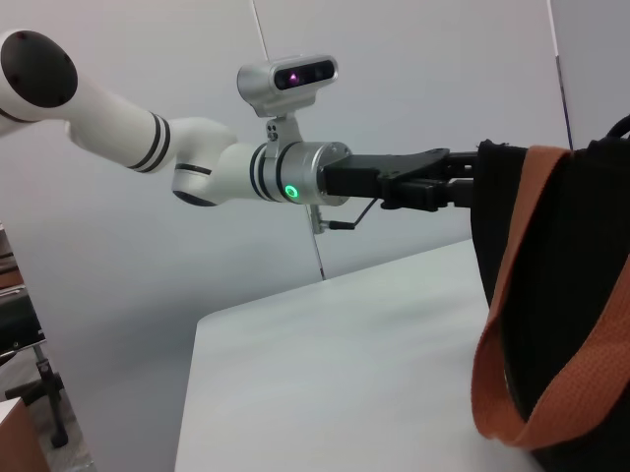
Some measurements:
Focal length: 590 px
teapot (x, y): Not found.
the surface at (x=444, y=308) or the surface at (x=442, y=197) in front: The surface at (x=442, y=197).
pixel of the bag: (x=561, y=285)
